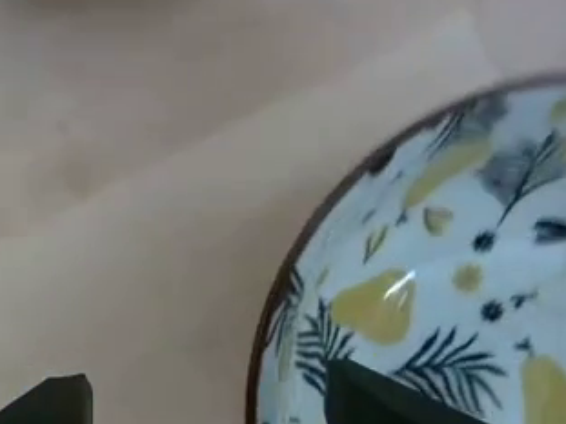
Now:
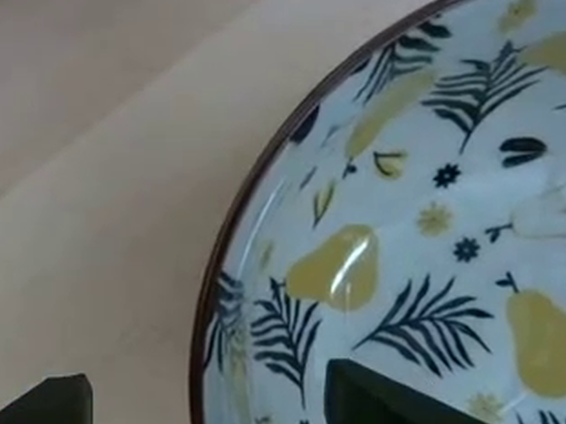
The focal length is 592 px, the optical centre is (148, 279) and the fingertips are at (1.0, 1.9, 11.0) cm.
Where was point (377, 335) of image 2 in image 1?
[402, 373]
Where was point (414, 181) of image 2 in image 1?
[455, 240]
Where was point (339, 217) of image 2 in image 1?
[386, 259]
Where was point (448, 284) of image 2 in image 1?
[471, 339]
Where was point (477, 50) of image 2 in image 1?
[528, 133]
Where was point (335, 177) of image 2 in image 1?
[389, 223]
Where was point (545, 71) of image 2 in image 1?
out of view
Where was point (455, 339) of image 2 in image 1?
[471, 390]
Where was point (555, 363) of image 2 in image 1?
out of view
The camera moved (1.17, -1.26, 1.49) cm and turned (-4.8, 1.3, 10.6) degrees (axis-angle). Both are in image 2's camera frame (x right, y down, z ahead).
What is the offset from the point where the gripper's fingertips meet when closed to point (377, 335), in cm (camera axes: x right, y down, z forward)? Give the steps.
In image 1: (402, 373)
Lens distortion: small
Corrected for the turn = (402, 373) rotated by (4.8, -1.3, -10.6) degrees = (393, 276)
Shift in y = 276 - 335 = -59 px
Pixels from centre = 276 - 279 = -3 px
Depth = (focal length · move down - pixels from centre · move ahead) / shift = (592 · (-1.26) - (-3) · 1.49) / (-59) = (-745.92 - (-4.47)) / (-59) = -741.45 / (-59) = 12.6 cm
Right of the camera = (x - centre x) · depth / focal length = (377 - 148) · 12.6 / 592 = 4.9 cm
Down from the camera = (y - centre y) · depth / focal length = (335 - 279) · 12.6 / 592 = 1.2 cm
From the fingertips = (right, down, depth) - fingertips = (4.9, 1.2, 12.6) - (1.0, 1.9, 11.0) = (3.9, -0.7, 1.6) cm
Between the fingers? no
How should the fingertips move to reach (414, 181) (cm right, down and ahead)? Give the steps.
In image 1: (455, 240)
Lens distortion: small
Corrected for the turn = (455, 240) rotated by (4.8, -1.3, -10.6) degrees = (425, 136)
Shift in y = 136 - 181 = -45 px
Pixels from centre = 136 - 279 = -143 px
Depth = (focal length · move down - pixels from centre · move ahead) / shift = (592 · (-1.26) - (-143) · 1.49) / (-45) = (-745.92 - (-213.07)) / (-45) = -532.85 / (-45) = 11.8 cm
Right of the camera = (x - centre x) · depth / focal length = (414 - 148) · 11.8 / 592 = 5.3 cm
Down from the camera = (y - centre y) · depth / focal length = (181 - 279) · 11.8 / 592 = -2.0 cm
From the fingertips = (right, down, depth) - fingertips = (5.3, -2.0, 11.8) - (1.0, 1.9, 11.0) = (4.3, -3.9, 0.8) cm
Between the fingers? no
